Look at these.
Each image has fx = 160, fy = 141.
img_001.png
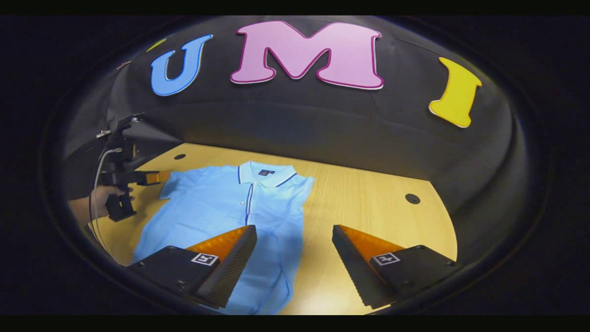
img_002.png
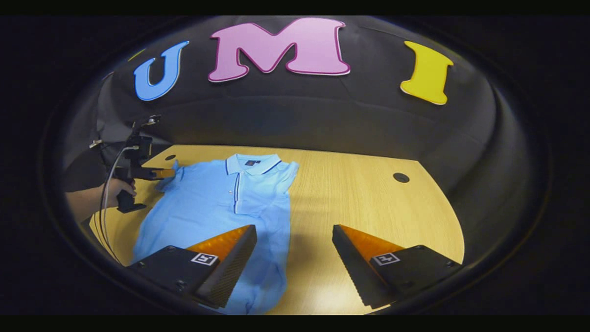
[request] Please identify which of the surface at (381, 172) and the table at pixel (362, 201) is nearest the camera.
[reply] The table at pixel (362, 201).
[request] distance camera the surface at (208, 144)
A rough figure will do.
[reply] About 64 cm.
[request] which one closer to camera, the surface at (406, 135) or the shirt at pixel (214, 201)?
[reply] The shirt at pixel (214, 201).
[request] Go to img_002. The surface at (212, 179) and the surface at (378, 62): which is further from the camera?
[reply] The surface at (212, 179).
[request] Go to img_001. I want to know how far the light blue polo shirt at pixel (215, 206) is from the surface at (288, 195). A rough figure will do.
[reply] About 19 cm.
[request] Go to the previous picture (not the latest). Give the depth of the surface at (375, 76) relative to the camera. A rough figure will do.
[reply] About 29 cm.
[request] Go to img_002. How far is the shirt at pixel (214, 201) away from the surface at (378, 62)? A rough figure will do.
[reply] About 60 cm.
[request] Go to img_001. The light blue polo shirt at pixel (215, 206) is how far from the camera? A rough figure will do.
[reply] About 34 cm.
